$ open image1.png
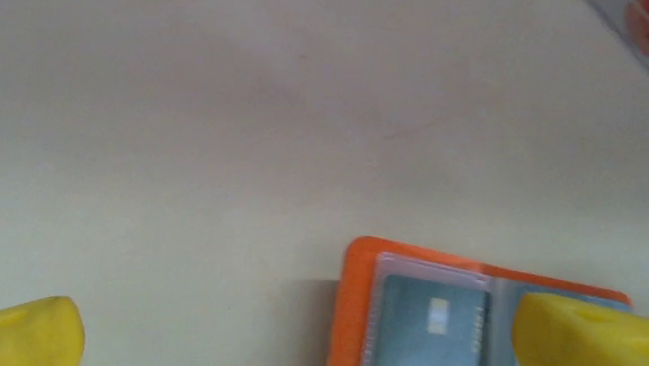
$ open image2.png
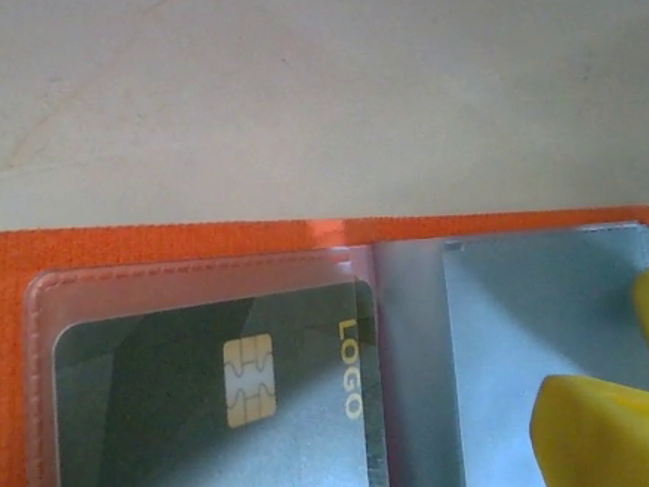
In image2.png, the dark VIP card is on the left.
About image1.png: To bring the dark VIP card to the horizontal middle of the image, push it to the left.
